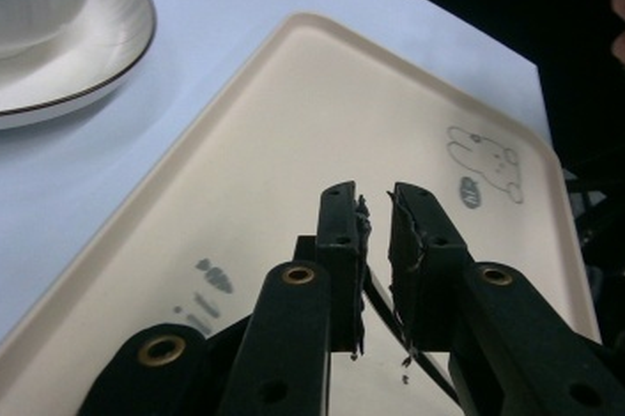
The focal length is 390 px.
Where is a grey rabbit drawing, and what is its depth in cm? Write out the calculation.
Pixel: (484, 156)
Edges: (449, 131), (521, 181)
Span in the image = sqrt((521 - 449)^2 + (181 - 131)^2) = 88 px
Real span: about 7.4 cm
Depth = focal length * real span / span in the image = 390 * 7.4 / 88 = 32.8 cm
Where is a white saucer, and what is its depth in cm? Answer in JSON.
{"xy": [69, 71], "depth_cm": 19.8}
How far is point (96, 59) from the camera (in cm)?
20.5
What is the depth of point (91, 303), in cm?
14.6
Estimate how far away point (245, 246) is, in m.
0.19
